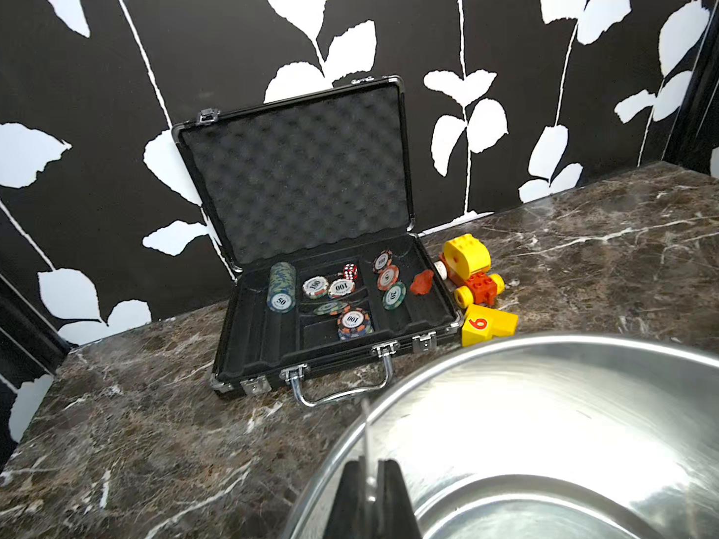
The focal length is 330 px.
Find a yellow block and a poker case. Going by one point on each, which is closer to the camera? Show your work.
Yellow block: pixel (464, 251), depth ≈ 42.2 cm
Poker case: pixel (297, 167), depth ≈ 46.4 cm
Depths: 42.2 < 46.4
Closer: yellow block
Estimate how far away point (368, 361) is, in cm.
38.6
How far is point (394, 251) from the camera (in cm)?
52.0
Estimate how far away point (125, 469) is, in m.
0.347
